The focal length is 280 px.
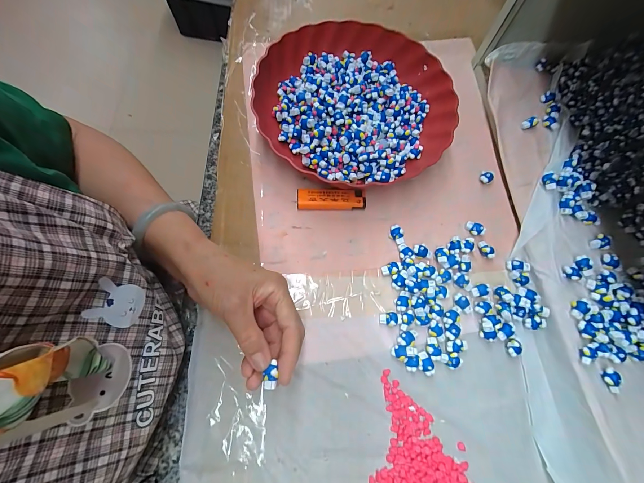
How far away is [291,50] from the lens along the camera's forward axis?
42.7 cm

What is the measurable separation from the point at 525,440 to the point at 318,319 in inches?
8.91

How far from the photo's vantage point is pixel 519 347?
0.289 meters

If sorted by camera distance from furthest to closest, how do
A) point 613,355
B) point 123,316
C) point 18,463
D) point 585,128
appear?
point 585,128 > point 613,355 > point 123,316 > point 18,463

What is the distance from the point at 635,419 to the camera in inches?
10.31

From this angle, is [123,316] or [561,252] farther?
[561,252]

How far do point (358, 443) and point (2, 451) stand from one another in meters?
0.245

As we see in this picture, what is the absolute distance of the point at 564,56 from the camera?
1.342 ft

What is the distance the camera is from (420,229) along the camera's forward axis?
34.1 centimetres

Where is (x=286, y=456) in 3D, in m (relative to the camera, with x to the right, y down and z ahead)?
(-0.032, 0.194, 0.254)

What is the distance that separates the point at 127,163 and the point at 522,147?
18.98 inches

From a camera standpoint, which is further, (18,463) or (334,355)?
(334,355)

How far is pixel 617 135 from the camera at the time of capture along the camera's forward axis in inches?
14.43

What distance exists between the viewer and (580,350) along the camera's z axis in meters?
0.280

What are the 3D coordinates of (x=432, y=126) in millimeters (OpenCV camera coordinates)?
(144, -150, 367)

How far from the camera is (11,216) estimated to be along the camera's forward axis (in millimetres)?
170

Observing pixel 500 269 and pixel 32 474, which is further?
pixel 500 269

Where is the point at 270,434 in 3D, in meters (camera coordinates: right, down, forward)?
(-0.047, 0.177, 0.259)

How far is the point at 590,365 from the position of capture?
272 millimetres

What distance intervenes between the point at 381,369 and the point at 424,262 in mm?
125

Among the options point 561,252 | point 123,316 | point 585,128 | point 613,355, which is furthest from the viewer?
point 585,128

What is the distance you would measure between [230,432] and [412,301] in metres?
0.214

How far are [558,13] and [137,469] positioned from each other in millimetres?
733
